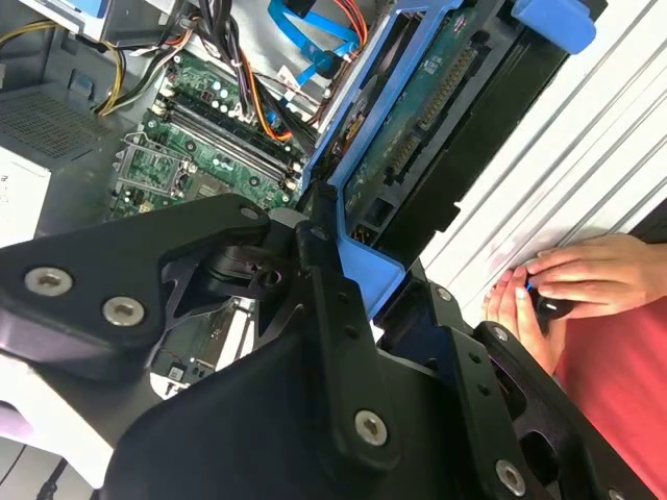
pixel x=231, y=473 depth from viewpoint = 56 millimetres
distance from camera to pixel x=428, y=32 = 130 millimetres
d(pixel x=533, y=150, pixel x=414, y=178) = 390 millimetres
